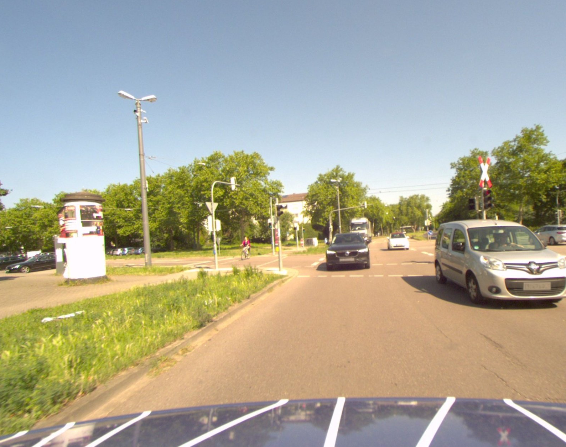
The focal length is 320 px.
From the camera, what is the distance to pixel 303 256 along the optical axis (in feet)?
84.4

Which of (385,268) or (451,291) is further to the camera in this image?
(385,268)

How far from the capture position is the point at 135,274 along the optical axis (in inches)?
821

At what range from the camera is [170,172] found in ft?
236

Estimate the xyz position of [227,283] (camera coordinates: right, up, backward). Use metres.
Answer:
(-1.74, -2.04, -11.46)

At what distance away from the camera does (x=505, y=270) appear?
5.99 metres

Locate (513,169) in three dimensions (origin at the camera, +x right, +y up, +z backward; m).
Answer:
(32.29, 7.64, -40.54)

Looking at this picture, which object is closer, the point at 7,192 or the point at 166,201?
the point at 7,192

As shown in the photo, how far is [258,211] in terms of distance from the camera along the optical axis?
5214cm

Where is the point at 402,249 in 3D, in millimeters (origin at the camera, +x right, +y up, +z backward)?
(9629, -2064, -24470)

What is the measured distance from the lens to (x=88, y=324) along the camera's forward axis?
678cm

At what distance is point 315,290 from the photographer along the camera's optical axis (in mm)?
9733

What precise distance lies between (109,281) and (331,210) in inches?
1708

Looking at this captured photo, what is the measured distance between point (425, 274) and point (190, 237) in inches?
2911

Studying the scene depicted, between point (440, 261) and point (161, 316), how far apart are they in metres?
6.76

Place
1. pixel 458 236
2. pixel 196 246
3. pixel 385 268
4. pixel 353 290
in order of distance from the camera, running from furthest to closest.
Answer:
pixel 196 246 > pixel 385 268 > pixel 353 290 > pixel 458 236

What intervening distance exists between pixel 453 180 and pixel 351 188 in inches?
710

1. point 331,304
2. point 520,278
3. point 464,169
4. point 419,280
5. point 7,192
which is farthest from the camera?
point 464,169

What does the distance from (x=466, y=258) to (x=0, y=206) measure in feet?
83.0

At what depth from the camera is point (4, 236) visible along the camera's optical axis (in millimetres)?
21809

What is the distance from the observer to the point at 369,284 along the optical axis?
976 centimetres

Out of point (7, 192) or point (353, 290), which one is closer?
point (353, 290)

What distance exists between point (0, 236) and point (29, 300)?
36.1 ft
